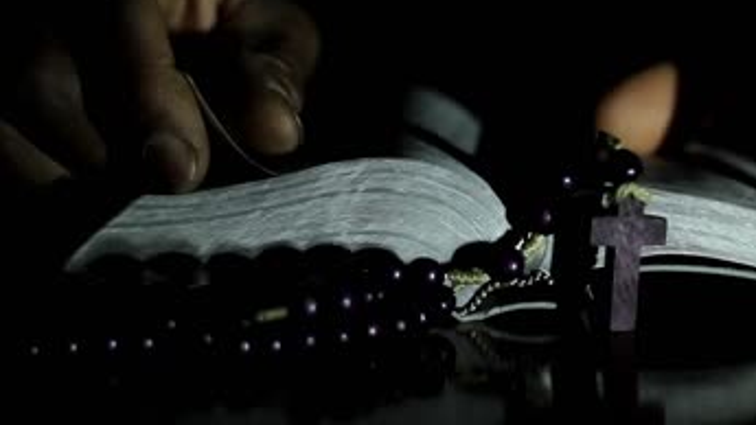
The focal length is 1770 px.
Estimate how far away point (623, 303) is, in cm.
49.6
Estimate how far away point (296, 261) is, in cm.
48.4
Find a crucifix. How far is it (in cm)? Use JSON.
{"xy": [627, 255], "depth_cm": 48.7}
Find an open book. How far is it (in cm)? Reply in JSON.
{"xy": [470, 213], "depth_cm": 51.2}
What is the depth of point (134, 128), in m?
0.525
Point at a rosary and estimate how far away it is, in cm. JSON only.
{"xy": [329, 283], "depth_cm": 47.3}
